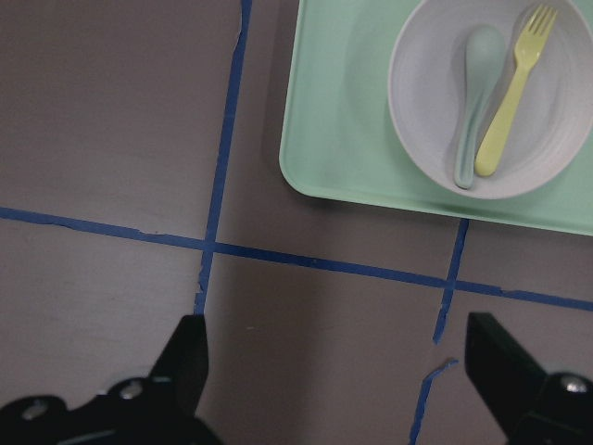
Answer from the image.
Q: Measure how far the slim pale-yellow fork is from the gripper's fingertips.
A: About 368 mm
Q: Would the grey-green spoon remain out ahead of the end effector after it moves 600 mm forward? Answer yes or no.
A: No
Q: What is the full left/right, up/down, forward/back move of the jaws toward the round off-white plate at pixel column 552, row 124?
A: 218 mm right, 76 mm up, 277 mm forward
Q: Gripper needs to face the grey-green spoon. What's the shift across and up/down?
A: 143 mm right, 143 mm up
